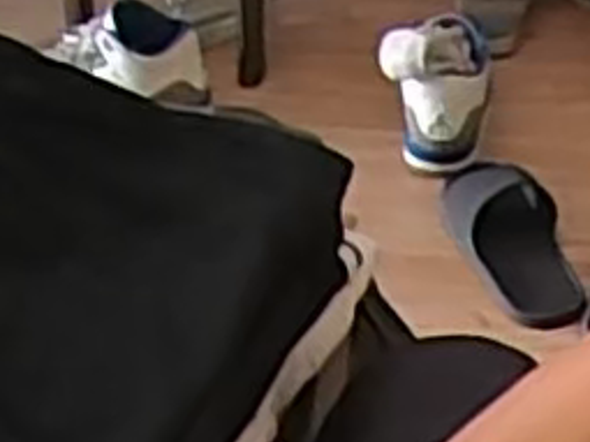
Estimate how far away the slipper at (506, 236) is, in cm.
152.0
